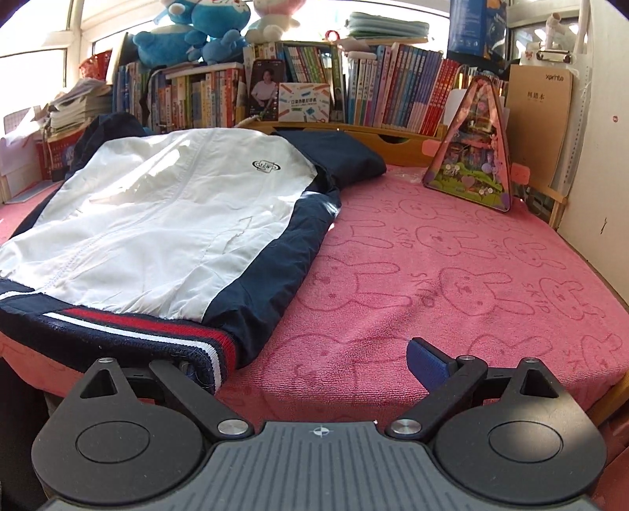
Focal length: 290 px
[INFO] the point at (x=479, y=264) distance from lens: 11.9 inches
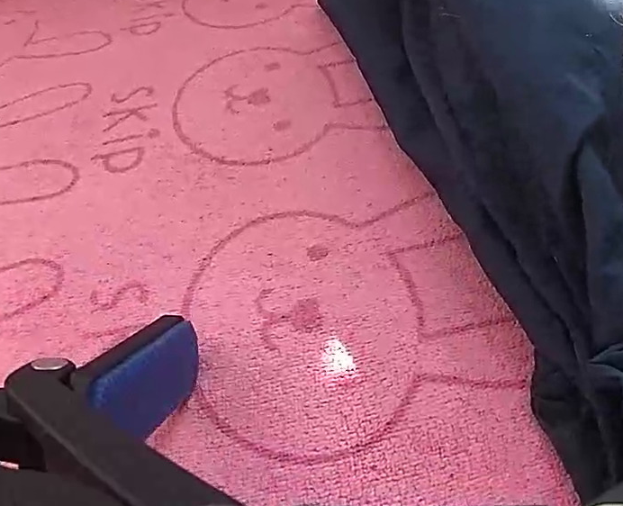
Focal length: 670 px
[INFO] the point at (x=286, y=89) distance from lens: 9.7 inches
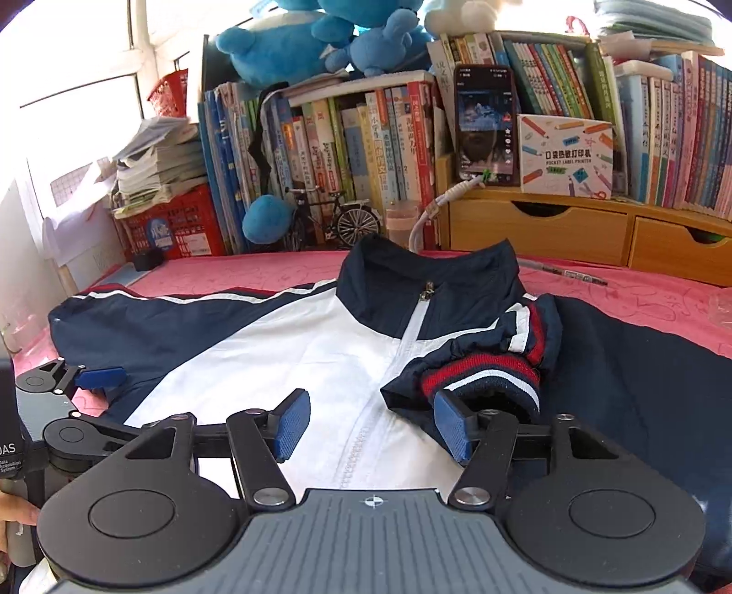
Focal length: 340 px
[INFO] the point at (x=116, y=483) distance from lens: 1.9 inches
